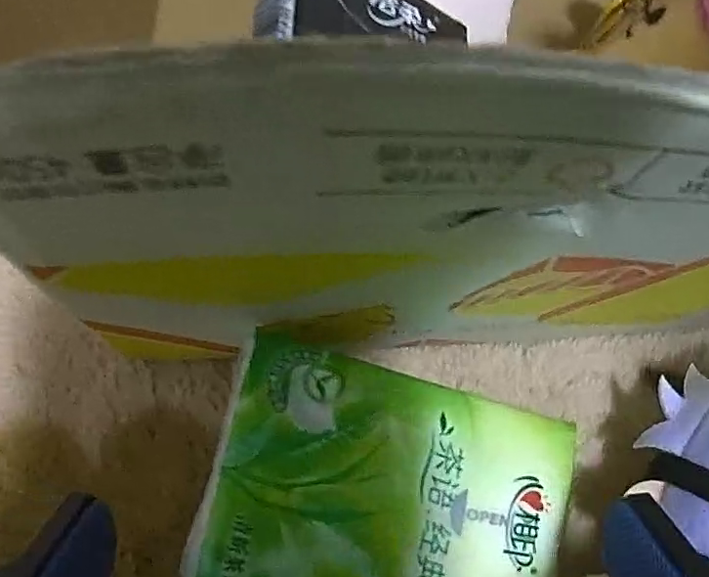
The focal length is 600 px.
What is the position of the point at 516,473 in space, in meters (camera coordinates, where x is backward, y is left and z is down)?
(-0.114, -0.033, 0.037)

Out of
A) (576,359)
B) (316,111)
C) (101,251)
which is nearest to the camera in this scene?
(316,111)

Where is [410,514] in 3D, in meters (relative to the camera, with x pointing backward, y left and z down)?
(-0.104, -0.010, 0.041)

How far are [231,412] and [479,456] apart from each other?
0.159 ft

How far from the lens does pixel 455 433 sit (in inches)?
4.49

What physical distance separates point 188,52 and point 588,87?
32 mm

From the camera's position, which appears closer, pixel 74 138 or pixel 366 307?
pixel 74 138

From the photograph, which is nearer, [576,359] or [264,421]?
[264,421]

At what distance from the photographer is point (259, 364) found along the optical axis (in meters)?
0.110

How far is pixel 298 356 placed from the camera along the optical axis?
11.3 centimetres

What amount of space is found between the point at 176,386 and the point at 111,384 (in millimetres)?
16

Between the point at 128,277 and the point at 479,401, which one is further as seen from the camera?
the point at 479,401

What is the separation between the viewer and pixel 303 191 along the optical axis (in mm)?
62

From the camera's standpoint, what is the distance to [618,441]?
0.146 meters

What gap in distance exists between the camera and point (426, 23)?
0.388 feet

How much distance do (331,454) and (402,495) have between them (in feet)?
0.050

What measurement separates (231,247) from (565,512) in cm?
8.7

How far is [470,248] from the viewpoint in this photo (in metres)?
0.083

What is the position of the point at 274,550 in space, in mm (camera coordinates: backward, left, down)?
(-95, 14, 44)

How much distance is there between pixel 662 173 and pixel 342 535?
0.077 meters

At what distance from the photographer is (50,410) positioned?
13.3 cm

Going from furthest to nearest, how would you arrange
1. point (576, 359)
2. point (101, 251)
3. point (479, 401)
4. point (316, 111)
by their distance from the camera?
point (576, 359) > point (479, 401) > point (101, 251) > point (316, 111)

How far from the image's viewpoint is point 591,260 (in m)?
0.091
